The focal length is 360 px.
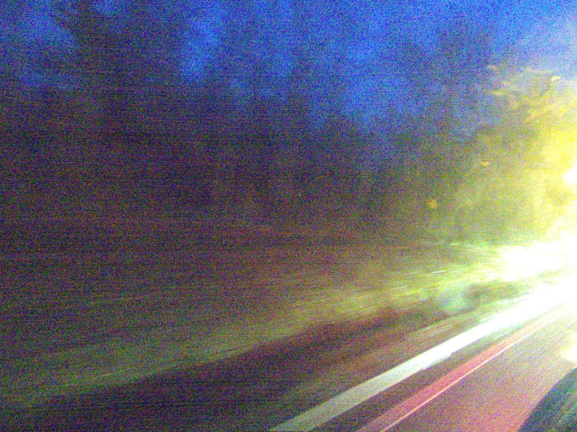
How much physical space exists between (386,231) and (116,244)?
381 inches

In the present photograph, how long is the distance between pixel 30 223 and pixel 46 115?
169 cm

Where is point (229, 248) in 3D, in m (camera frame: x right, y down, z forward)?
(-0.94, 0.50, 5.64)

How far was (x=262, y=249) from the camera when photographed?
19.5 feet

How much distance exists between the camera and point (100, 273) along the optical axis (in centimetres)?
400

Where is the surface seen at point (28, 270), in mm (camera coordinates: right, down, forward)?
(-2716, 552, 3643)

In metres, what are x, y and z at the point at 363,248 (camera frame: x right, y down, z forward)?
(1.61, 0.68, 7.73)

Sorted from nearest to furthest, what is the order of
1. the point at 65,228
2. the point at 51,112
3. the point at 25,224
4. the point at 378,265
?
the point at 25,224, the point at 65,228, the point at 51,112, the point at 378,265

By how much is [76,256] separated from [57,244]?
0.39 m

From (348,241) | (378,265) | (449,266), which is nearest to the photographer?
(378,265)

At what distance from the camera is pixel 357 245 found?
7.83 meters

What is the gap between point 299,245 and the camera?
6962 mm

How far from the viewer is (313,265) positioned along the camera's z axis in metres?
5.98

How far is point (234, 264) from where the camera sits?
5125mm

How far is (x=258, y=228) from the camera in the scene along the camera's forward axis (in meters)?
7.80

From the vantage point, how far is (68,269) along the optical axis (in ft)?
12.7

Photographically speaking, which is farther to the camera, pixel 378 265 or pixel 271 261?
pixel 378 265

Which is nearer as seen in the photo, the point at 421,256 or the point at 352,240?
the point at 421,256

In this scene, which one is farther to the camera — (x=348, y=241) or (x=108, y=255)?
(x=348, y=241)

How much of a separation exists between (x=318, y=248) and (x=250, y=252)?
1722mm

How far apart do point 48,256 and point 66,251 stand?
23 centimetres

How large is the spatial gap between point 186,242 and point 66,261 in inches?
72.5

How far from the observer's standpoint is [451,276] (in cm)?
765
